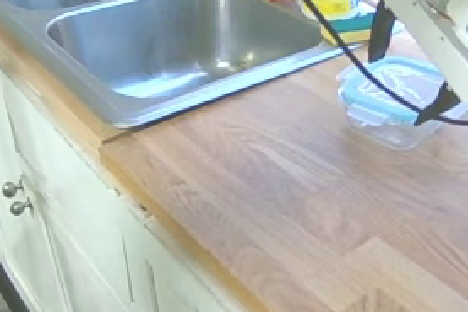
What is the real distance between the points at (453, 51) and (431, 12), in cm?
4.2
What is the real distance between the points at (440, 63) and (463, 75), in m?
0.03
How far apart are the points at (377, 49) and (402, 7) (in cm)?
8.5
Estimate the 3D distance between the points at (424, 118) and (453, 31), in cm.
12.3
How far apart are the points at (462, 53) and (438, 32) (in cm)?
3.2
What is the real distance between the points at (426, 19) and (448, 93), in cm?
7.7
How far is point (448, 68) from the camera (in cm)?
62.5
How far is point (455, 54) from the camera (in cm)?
61.1
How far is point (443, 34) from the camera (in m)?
0.61
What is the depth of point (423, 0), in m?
0.63
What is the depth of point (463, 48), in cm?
60.2
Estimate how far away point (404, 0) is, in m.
0.65
